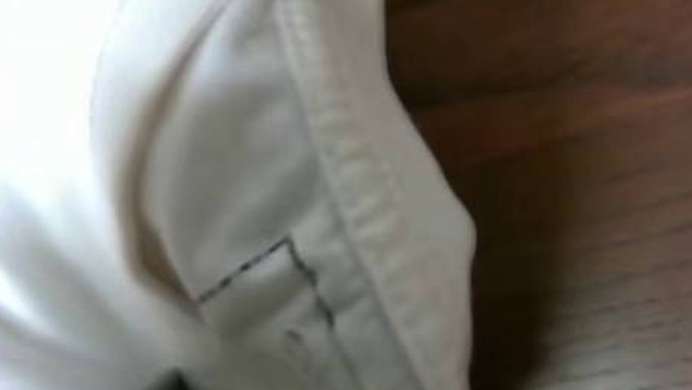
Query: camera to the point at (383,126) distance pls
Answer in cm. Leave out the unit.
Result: 9.1
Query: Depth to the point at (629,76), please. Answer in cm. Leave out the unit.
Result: 8.5
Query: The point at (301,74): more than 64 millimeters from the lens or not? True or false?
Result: True.
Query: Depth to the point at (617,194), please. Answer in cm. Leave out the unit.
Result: 8.8
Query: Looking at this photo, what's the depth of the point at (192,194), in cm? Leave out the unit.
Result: 9.9
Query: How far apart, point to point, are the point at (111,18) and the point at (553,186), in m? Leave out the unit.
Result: 0.091
